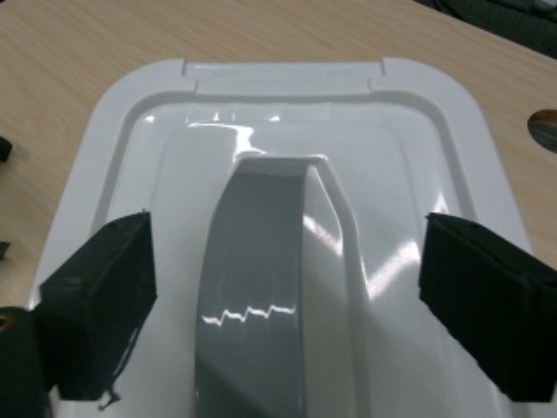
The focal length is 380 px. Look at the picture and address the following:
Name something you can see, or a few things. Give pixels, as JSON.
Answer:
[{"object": "white lid", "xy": [150, 157]}]

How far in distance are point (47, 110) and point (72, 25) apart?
0.121m

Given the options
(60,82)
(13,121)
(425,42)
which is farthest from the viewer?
(425,42)

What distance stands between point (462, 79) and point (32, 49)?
0.427m

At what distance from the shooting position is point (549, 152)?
12.63 inches

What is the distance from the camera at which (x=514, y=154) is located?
1.049 ft

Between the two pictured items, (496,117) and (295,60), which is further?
(295,60)

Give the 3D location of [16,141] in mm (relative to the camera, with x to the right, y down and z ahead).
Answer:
(-231, -59, 318)

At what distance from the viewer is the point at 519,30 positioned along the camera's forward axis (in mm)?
1348

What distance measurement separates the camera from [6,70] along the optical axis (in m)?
0.359

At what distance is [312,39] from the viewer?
383mm

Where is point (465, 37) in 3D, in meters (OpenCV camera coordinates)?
(0.186, -0.171, 0.387)

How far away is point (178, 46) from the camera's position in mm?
377

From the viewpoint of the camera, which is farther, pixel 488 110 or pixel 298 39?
pixel 298 39

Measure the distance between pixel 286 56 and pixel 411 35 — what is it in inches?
5.10

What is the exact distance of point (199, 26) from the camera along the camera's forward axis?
39.0 cm

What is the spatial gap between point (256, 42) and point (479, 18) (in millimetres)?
1336

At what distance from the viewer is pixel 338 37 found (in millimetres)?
384
